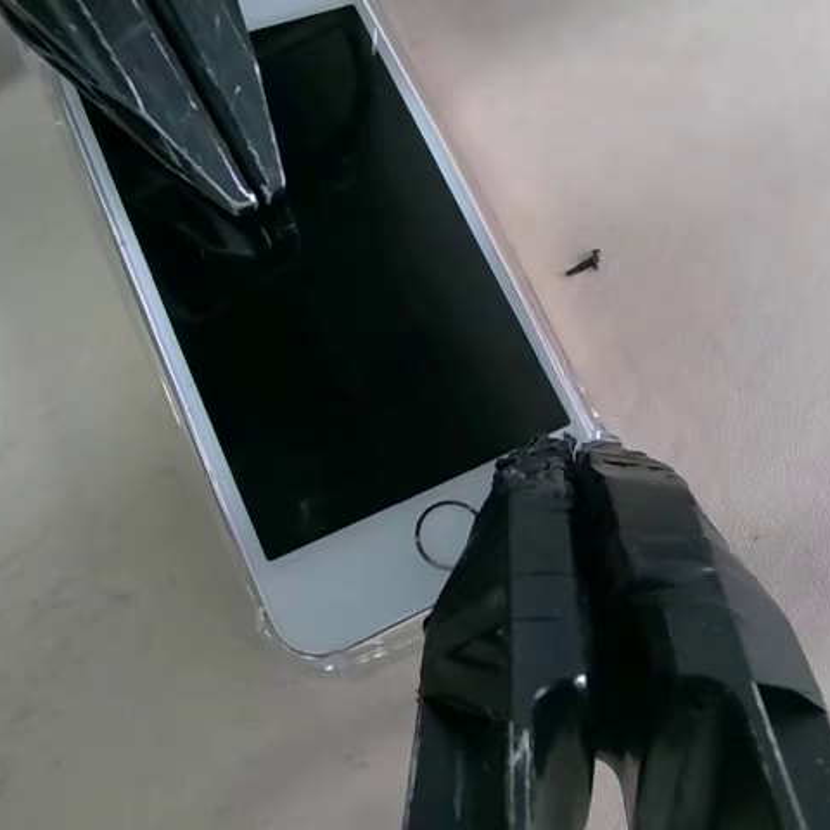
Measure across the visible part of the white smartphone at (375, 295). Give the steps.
Physical size ≈ 5.8 cm
Opposite edges: (166, 386), (503, 241)
Size in pixels = √((503 - 166)² + (386 - 241)²) = 367 px
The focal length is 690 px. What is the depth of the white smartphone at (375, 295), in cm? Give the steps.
Depth = focal length · physical size / size in pixels = 690 · 5.8 / 367 = 10.9 cm
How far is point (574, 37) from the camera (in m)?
0.124
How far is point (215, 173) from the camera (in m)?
0.097
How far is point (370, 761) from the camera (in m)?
0.095
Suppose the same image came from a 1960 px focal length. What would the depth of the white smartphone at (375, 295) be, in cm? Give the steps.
Depth = focal length · physical size / size in pixels = 1960 · 5.8 / 367 = 31.0 cm
